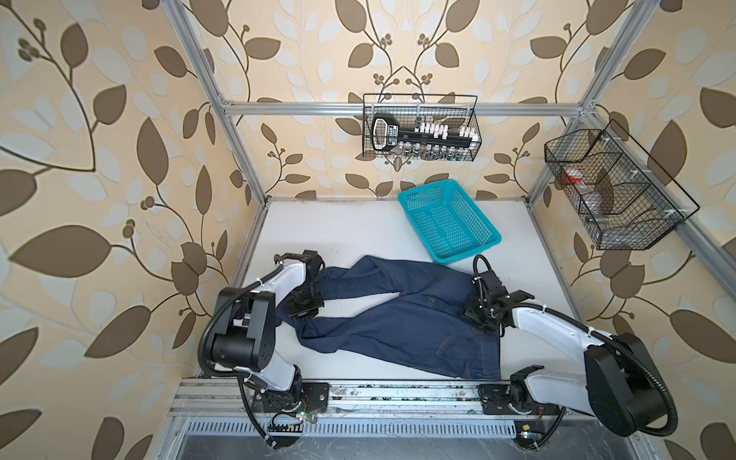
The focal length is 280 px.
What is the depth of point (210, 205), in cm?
91.3
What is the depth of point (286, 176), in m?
1.18
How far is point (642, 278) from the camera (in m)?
0.75
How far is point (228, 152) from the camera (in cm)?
103.5
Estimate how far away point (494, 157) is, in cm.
110.6
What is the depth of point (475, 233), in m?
1.08
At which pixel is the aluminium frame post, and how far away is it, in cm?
(177, 10), 72.4 cm
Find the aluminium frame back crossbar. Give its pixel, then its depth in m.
(229, 110), 0.931 m
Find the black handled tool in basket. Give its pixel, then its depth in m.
(385, 128), 0.842 m
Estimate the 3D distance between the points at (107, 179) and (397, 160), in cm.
84.3
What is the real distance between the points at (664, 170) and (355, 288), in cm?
87.6
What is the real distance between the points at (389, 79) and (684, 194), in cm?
78.8
